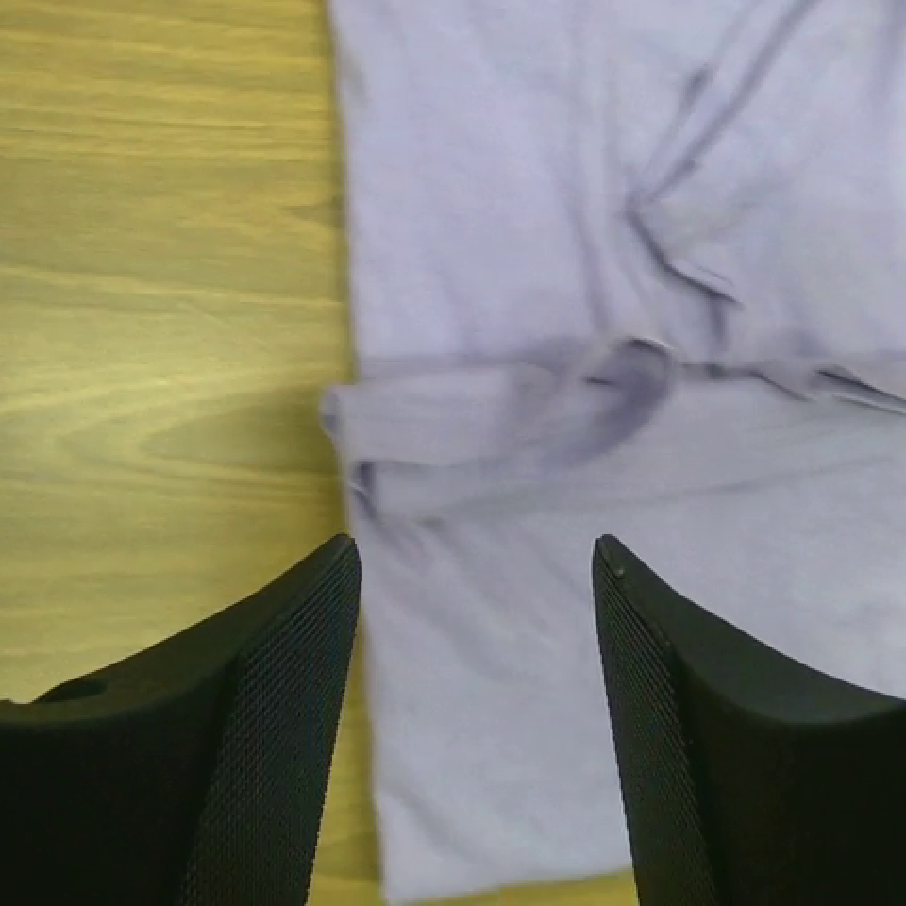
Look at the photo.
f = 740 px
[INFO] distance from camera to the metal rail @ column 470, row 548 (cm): Not in this picture.
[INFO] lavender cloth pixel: column 650, row 227
